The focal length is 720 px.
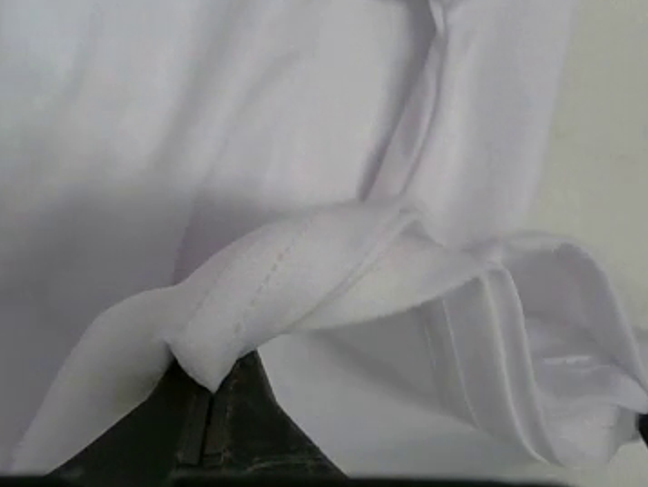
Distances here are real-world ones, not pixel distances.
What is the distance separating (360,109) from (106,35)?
0.309 feet

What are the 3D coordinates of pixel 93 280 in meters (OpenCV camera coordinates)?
(-0.079, 0.013, 0.237)

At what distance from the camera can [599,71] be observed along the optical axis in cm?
30.9

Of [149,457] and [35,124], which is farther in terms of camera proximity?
[35,124]

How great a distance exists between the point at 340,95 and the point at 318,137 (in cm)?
1.7

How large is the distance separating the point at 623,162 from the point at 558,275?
160 mm

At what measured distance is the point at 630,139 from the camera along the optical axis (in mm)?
326

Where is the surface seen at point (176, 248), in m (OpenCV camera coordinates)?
(-0.052, 0.002, 0.247)

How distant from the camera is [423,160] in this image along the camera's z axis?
0.281m

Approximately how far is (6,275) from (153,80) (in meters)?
0.080

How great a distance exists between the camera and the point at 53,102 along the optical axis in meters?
0.217

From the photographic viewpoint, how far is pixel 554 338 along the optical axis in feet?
0.659

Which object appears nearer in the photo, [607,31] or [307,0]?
[307,0]

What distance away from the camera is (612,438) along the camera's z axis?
0.203m

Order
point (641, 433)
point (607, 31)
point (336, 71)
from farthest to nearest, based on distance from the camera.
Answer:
point (607, 31)
point (336, 71)
point (641, 433)

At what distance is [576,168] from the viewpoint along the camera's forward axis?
1.041ft

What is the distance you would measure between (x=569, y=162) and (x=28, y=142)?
0.717ft

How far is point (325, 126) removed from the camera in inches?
10.26

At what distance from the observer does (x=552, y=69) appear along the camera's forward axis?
29.8 cm

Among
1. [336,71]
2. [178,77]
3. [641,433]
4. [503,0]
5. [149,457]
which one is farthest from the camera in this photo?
[503,0]

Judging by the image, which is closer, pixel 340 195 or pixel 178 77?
pixel 178 77

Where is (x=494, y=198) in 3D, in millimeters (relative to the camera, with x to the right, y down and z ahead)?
(69, -18, 301)

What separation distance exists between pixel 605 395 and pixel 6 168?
187 mm
